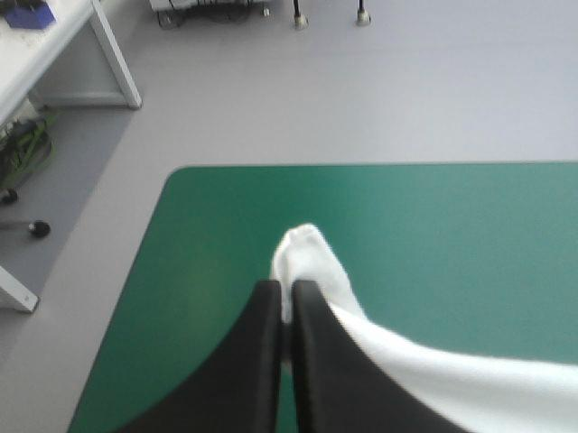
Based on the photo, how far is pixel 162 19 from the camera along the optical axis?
2988 millimetres

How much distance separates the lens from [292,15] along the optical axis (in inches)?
111.73

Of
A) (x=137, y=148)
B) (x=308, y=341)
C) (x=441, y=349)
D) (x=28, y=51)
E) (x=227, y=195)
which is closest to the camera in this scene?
(x=308, y=341)

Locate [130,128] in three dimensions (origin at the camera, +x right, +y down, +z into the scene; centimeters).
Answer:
(-77.0, -32.8, 223.0)

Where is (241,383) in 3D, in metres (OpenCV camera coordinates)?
(-0.007, 0.030, 0.071)

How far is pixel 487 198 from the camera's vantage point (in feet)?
1.965

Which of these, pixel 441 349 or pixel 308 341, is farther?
pixel 441 349

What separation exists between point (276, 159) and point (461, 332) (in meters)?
1.523

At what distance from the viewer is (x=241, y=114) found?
7.272 feet

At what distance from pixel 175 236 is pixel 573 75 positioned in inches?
85.50

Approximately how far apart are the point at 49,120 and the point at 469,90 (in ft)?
6.833

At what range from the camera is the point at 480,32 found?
2429mm

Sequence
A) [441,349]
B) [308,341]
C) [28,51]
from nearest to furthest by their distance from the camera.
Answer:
[308,341] < [441,349] < [28,51]

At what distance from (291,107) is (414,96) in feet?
1.941

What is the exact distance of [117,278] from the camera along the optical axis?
5.293 feet

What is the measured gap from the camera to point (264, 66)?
2488mm

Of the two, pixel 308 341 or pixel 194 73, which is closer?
pixel 308 341

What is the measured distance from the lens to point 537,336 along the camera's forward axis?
0.473 m

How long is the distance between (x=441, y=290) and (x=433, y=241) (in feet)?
0.231

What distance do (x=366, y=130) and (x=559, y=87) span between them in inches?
35.23

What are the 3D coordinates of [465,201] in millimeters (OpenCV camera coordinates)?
(241, 10, 601)

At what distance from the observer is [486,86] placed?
211.4cm

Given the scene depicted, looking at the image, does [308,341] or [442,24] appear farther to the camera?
[442,24]
